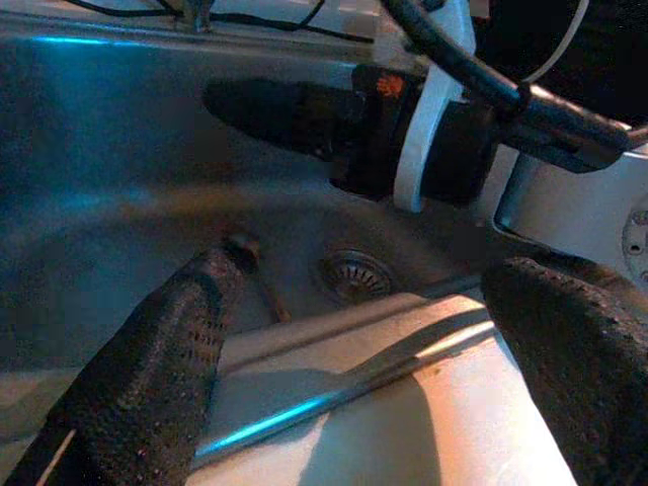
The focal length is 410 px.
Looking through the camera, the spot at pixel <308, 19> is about 47.1cm away.
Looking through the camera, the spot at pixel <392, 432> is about 10.3cm away.
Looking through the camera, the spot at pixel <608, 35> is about 36.9cm away.
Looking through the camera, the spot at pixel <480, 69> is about 10.4cm away.
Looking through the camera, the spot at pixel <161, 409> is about 6.4cm away.
